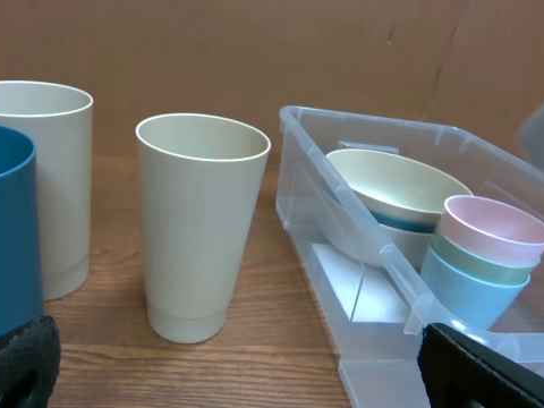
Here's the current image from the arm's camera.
Out of the pink cup seen at column 511, row 230 and the container seen at column 379, row 302, which is closer to the end effector? Reply in plain English.

The fingertips lie closer to one of the pink cup seen at column 511, row 230 and the container seen at column 379, row 302: the container.

How much lateral travel brings the tool tip in line with the bowl seen at column 499, row 273? I need it in millimetres. Reply in plain English.

The off-center distance of the bowl seen at column 499, row 273 from the gripper centerline is 193 millimeters to the right.

Question for the scene: gripper goes 320 millimeters ahead in its facing direction — is the bowl seen at column 499, row 273 still beyond it?

No

